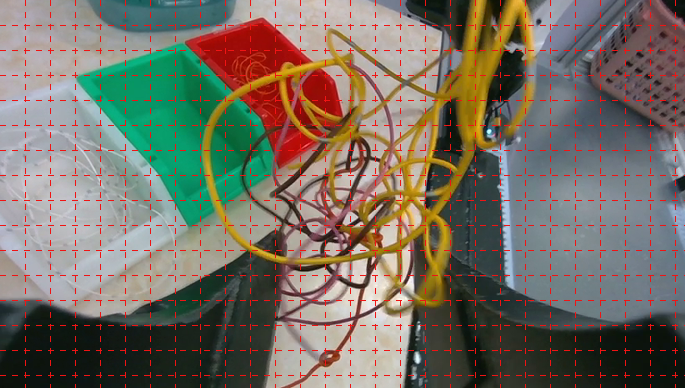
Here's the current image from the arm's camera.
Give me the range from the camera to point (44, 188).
371 mm

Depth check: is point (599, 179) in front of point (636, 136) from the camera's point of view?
yes

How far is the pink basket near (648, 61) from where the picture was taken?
707 mm

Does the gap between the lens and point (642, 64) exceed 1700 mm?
no

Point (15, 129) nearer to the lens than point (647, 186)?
yes

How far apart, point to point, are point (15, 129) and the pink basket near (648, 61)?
1010 mm

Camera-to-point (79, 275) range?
307 mm

